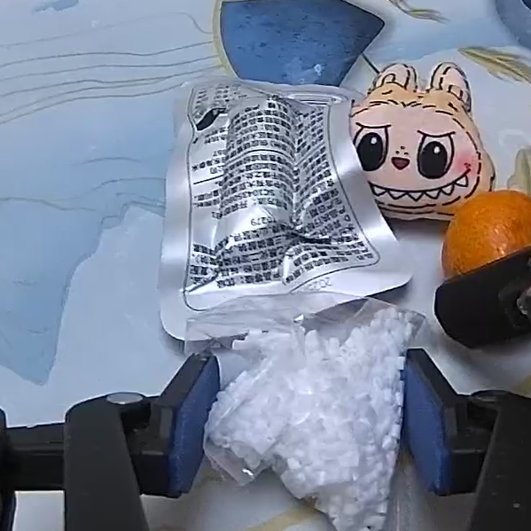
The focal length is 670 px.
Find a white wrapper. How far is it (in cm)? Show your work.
Position in the image: (272, 212)
Opposite edges: (166, 214), (363, 175)
Size in pixels = √((363 − 166)² + (214 − 175)²) = 201 px
Real size ≈ 6.0 cm
Distance = focal length × real size ÷ size in pixels = 670 × 6.0 ÷ 201 = 20.0 cm
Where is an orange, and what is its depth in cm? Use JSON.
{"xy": [494, 223], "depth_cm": 16.8}
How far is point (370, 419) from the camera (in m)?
0.138
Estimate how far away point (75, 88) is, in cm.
25.2
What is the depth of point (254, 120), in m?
0.211
